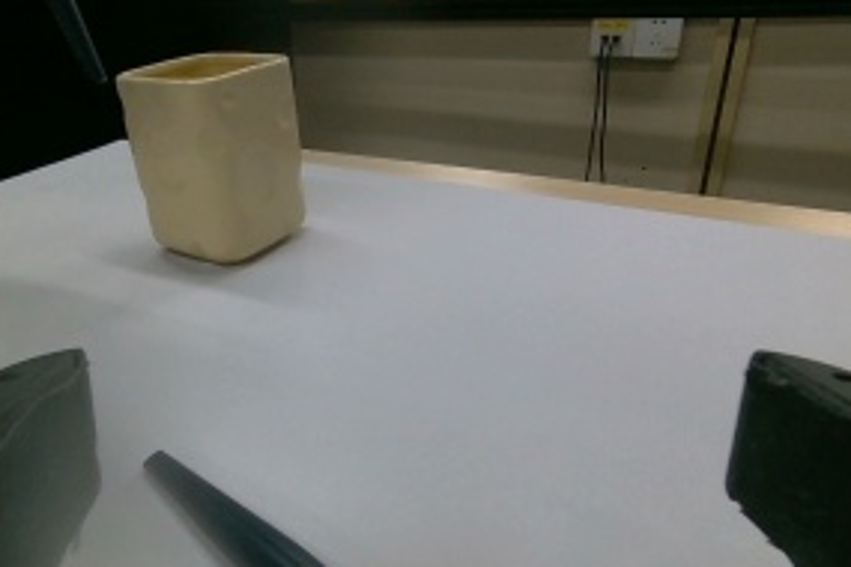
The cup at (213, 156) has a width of 3.8 inches.
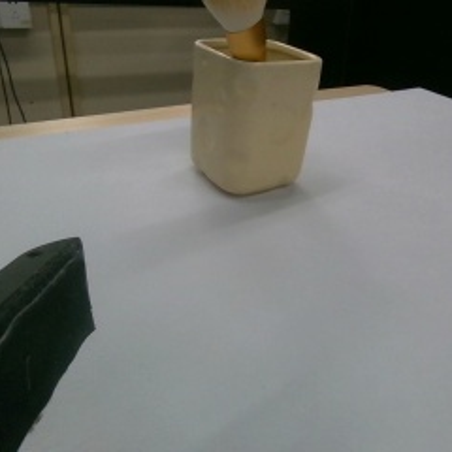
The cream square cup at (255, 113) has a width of 3.8 inches.
